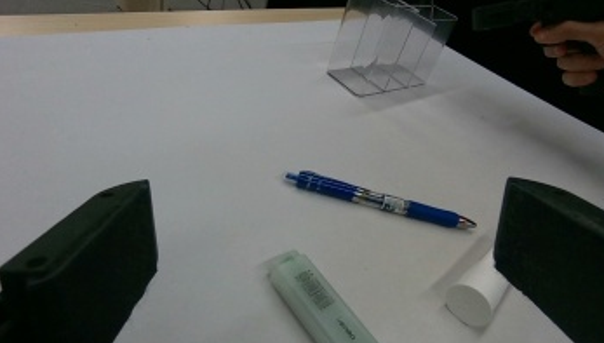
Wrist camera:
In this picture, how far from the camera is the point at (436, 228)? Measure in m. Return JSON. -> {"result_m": 0.284}
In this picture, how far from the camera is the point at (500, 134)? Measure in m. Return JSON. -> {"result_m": 0.428}
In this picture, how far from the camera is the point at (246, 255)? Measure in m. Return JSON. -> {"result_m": 0.227}
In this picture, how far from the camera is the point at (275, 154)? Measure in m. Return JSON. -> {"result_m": 0.306}
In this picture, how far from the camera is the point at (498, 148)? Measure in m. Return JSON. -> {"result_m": 0.403}
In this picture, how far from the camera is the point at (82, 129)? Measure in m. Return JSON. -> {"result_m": 0.272}
